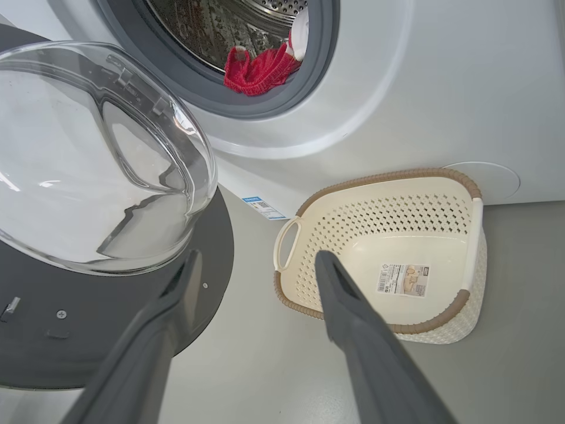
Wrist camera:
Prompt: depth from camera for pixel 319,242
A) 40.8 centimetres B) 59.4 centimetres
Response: B)

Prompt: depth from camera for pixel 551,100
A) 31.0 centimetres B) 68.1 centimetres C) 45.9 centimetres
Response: A)

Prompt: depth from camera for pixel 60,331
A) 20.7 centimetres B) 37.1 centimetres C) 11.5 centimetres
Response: A)

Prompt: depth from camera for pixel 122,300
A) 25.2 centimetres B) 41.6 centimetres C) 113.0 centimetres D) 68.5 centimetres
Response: A)

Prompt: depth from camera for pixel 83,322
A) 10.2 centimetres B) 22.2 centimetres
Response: B)

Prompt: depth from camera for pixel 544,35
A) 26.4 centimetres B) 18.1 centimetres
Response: A)

